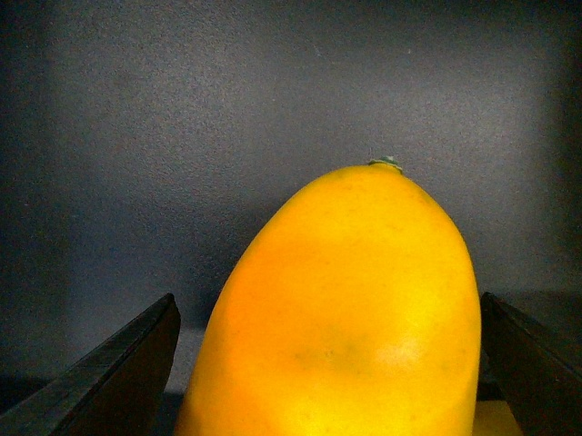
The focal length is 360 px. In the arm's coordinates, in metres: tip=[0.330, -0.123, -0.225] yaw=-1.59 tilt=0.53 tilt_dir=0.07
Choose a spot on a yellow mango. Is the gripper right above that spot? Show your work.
Yellow mango: at (344, 329)
Going straight down, the gripper lands at: (320, 303)
Error right in the picture ≈ 0.003 m
Error up in the picture ≈ 0.004 m
Picture right, in the arm's axes = (cos(yaw), sin(yaw)) = (cos(-1.59), sin(-1.59)) = (-0.019, -1.000)
Picture up, in the arm's axes = (-sin(yaw), cos(yaw)) = (1.000, -0.019)
Move = error right × picture right + error up × picture up = 0.003 × (-0.019, -1.000) + 0.004 × (1.000, -0.019) = (0.004, -0.003) m
Goal = tip + move = (0.330, -0.123) + (0.004, -0.003) = (0.334, -0.126) m
Length of the move = √(0.004² + (-0.003)²) = 0.005 m
Lined up (within 0.02 m)? 0.005 < 0.02, so yes
